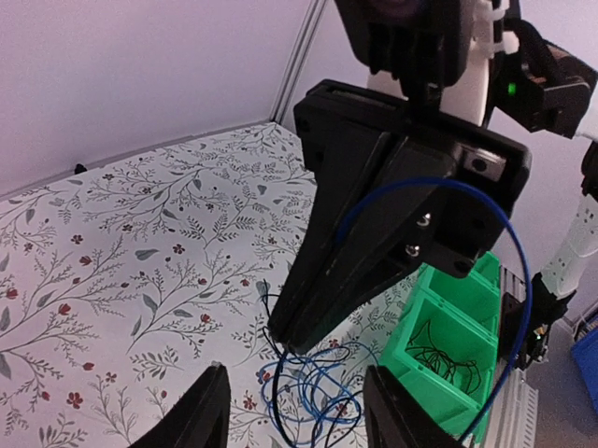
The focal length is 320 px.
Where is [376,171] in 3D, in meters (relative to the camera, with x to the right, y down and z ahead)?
(0.028, -0.017, 0.108)

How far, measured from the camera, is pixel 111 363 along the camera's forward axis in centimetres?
26.1

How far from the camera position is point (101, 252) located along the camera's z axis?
0.35m

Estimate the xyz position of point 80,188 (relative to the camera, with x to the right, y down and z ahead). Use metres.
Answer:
(-0.335, -0.049, 0.418)

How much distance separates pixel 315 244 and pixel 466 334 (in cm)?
36.9

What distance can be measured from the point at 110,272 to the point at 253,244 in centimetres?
20.6

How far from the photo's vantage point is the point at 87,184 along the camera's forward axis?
0.43m

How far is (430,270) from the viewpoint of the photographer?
16.71 inches

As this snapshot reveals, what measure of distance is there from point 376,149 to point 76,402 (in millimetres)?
324

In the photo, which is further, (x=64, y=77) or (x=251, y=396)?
(x=64, y=77)

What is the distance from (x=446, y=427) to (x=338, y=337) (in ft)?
0.61

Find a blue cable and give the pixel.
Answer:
(529,287)

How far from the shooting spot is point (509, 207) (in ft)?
0.35

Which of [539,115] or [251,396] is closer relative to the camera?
[539,115]

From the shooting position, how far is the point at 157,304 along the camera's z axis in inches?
13.14

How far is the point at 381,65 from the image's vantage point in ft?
0.28

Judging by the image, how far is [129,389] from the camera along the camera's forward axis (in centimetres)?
25.0

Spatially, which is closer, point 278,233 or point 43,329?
point 43,329
